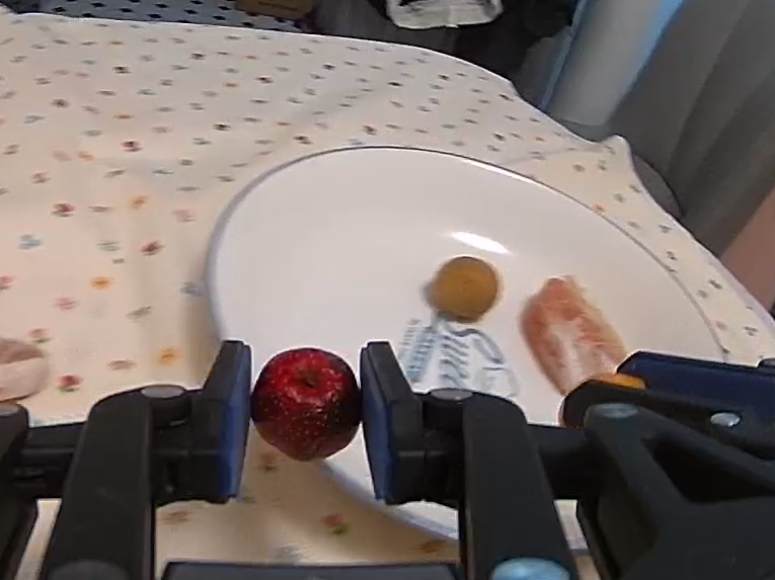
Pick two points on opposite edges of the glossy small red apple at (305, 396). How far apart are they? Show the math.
Real size ≈ 2.1 cm
Endpoints: (305, 347), (305, 461)
Size in pixels = 461 − 347 = 114 px
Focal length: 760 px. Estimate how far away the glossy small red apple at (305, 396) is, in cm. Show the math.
Depth = focal length × real size ÷ size in pixels = 760 × 2.1 ÷ 114 = 14.0 cm
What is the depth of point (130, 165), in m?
0.35
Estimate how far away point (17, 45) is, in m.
0.42
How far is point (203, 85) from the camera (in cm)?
44.1
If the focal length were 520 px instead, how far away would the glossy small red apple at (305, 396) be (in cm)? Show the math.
Depth = focal length × real size ÷ size in pixels = 520 × 2.1 ÷ 114 = 9.6 cm
